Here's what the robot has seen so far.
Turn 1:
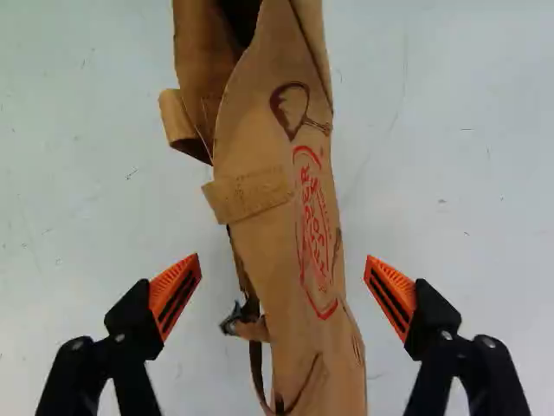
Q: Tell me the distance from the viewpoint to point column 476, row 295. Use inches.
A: Maybe 18.0 inches.
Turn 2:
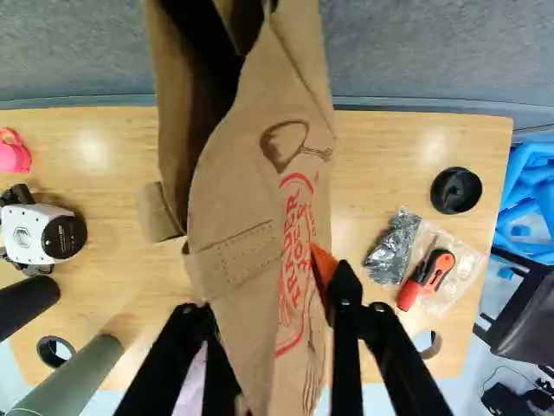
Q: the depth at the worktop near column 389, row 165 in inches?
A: I'd say 15.4 inches.
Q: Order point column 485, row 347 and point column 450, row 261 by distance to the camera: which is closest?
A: Pretty sure it's point column 450, row 261.
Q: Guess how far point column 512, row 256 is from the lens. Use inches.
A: It's about 36.2 inches away.
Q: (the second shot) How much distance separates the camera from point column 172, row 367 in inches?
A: Maybe 3.8 inches.
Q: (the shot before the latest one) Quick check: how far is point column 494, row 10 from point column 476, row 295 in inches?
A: That's roughly 24.2 inches.
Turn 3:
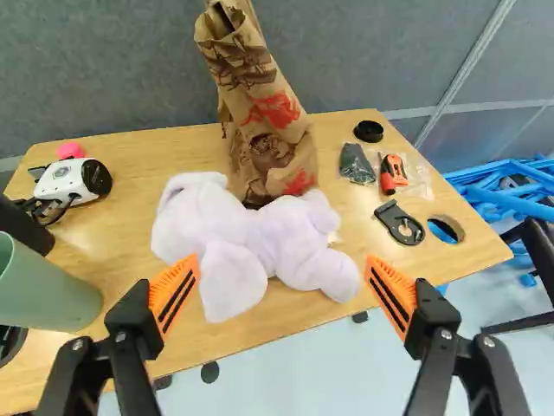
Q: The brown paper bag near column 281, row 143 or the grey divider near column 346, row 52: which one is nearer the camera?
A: Should be the brown paper bag.
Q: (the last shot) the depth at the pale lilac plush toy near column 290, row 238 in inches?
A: I'd estimate 11.6 inches.
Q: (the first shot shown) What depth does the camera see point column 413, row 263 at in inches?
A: Looks like 17.1 inches.
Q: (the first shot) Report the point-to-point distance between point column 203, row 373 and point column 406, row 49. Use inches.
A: roughly 29.1 inches
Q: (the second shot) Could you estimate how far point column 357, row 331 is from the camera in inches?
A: It's roughly 4.4 inches from the lens.
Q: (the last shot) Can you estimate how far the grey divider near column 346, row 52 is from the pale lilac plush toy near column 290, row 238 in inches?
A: I'd say 25.0 inches.
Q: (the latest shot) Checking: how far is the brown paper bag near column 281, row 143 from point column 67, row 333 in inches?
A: The distance is about 17.0 inches.
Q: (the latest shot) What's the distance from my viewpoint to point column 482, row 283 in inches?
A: Roughly 44.2 inches from the viewpoint.
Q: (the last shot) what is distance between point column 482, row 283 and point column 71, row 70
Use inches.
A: approx 73.8 inches
